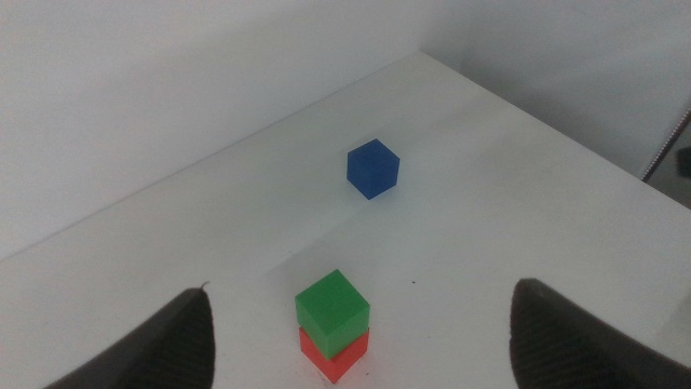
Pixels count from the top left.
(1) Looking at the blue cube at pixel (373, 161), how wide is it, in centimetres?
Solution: 7.1 cm
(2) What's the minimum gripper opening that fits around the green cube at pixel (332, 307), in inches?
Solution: 2.4 in
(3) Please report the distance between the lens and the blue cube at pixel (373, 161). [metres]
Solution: 0.628 m
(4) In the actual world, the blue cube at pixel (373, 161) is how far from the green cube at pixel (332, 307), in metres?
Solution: 0.247 m
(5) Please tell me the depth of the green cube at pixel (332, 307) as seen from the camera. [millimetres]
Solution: 432 mm
